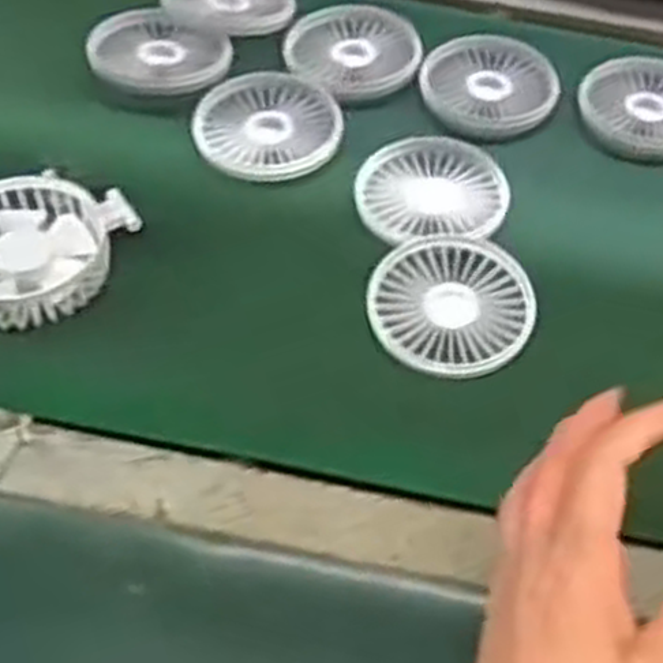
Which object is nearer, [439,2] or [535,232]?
[535,232]

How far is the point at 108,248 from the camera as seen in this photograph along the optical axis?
0.607 metres

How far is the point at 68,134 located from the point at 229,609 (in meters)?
0.346

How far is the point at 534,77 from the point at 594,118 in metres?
0.050

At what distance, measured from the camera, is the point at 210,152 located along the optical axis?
670mm

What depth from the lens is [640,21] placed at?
2.494ft

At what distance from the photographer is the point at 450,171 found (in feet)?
2.134

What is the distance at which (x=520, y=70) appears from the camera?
0.714 meters

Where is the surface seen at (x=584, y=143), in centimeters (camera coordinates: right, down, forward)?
(16.2, -12.0, 69.0)

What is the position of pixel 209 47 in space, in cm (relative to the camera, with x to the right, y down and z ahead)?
(-7.9, -18.9, 75.1)

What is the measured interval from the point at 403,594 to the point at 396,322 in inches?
6.62

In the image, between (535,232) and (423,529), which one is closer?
(423,529)

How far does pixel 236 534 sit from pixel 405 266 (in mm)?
183

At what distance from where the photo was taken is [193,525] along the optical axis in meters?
0.503

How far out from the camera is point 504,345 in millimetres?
570

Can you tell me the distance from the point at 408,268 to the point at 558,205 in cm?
13.9

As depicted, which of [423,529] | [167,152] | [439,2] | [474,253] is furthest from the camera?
[439,2]

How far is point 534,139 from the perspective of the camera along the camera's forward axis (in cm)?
69.3

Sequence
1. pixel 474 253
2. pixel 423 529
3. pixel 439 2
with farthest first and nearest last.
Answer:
pixel 439 2
pixel 474 253
pixel 423 529

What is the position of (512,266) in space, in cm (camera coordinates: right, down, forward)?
(10.0, -3.6, 59.8)

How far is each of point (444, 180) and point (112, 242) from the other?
0.628 feet

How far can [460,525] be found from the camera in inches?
19.33

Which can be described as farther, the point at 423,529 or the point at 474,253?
the point at 474,253
